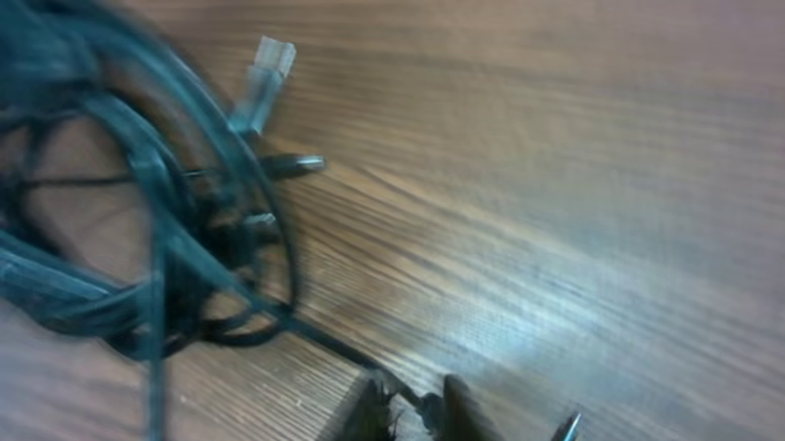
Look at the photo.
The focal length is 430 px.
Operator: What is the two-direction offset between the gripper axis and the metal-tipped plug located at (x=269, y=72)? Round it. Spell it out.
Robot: left eleven centimetres, up five centimetres
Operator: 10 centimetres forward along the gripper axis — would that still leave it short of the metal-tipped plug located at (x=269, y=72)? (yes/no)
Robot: yes
